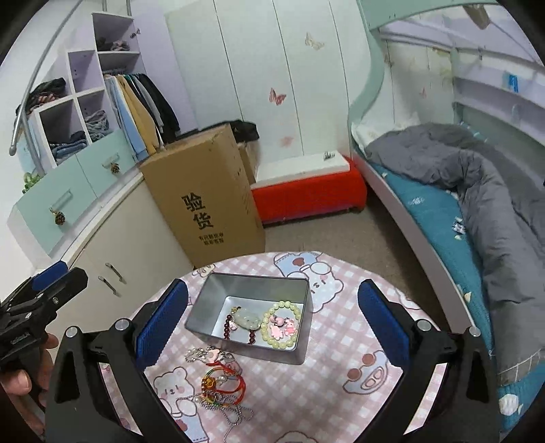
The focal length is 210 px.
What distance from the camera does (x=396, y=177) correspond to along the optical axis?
0.981 meters

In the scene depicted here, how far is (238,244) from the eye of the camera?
116.1 cm

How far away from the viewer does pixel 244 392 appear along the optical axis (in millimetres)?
198

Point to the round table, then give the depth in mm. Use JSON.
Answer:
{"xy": [341, 375], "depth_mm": 192}

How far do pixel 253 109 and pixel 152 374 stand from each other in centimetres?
153.1

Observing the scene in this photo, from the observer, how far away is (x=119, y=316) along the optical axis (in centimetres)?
61.6

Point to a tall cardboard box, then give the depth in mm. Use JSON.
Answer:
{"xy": [208, 198], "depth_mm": 977}

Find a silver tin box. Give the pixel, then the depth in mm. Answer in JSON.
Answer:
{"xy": [218, 290], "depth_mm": 299}

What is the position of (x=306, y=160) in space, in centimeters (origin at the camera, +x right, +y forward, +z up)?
(25.0, 146.6, 44.4)

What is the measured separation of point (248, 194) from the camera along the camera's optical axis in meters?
1.210

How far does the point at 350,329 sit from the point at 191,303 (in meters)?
0.259

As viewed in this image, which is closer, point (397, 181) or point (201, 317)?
point (201, 317)

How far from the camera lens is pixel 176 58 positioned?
3.448 ft

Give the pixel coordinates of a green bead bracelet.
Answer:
(282, 324)

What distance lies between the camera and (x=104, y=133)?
773 mm

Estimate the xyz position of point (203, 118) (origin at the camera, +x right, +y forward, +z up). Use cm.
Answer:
(-50.7, 136.2, 76.8)

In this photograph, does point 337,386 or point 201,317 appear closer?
point 337,386

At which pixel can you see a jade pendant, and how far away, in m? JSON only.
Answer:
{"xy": [248, 320], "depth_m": 0.274}

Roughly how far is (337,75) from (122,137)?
1.421m

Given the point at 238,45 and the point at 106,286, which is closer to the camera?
the point at 106,286

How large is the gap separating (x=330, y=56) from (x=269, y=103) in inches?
22.73

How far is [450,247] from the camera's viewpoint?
561 mm
